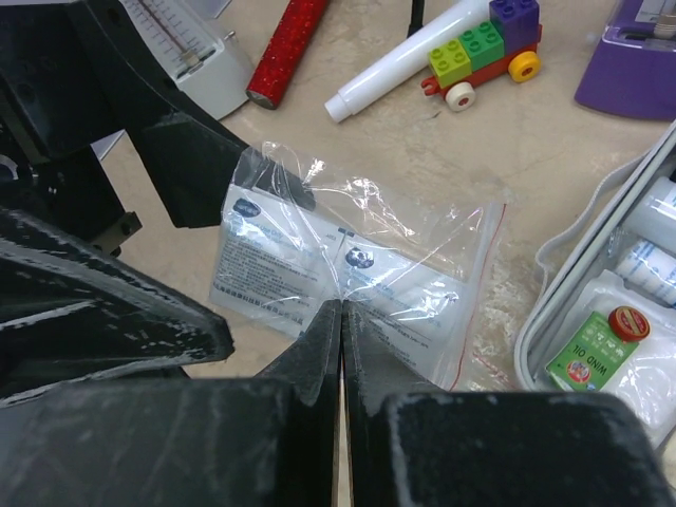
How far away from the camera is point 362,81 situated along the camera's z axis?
1.419ft

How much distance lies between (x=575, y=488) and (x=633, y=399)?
0.325 metres

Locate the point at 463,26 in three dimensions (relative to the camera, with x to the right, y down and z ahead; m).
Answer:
(0.115, -0.230, 0.406)

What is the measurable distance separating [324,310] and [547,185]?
31.6cm

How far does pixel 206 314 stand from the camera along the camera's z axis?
107 mm

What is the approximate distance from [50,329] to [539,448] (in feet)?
0.414

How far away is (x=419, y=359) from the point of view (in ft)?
0.453

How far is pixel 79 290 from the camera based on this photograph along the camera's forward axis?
0.337 ft

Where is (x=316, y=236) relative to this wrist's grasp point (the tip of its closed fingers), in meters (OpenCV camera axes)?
(-0.010, -0.027, 0.007)

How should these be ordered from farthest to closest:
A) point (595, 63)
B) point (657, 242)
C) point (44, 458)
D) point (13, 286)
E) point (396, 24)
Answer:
point (396, 24), point (595, 63), point (657, 242), point (13, 286), point (44, 458)

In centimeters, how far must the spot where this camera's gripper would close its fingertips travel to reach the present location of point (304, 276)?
2.1

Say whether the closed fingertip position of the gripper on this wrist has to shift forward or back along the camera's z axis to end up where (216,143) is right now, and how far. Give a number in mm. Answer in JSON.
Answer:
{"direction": "forward", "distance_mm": 23}

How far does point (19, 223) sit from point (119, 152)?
55.1cm

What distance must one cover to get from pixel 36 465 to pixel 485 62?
1.434ft

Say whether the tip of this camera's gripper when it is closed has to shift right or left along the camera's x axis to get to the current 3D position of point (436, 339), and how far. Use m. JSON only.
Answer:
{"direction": "right", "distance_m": 0.031}

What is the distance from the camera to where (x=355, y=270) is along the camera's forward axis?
5.92 inches

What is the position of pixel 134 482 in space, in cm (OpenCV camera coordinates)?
(-1.5, 1.6, 2.9)

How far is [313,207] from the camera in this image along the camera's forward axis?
0.160 metres

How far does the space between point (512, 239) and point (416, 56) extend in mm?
210

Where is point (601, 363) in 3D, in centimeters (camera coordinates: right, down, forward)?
(17.7, 7.2, 28.5)

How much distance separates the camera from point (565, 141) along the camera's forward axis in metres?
0.376

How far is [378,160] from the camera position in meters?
0.436

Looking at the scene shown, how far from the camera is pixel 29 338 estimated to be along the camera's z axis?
116mm

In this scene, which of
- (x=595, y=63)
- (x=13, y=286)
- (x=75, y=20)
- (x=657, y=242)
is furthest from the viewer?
(x=595, y=63)

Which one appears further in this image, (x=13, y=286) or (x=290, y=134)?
(x=290, y=134)

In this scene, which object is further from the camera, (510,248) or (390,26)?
(390,26)

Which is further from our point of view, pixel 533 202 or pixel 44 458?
pixel 533 202
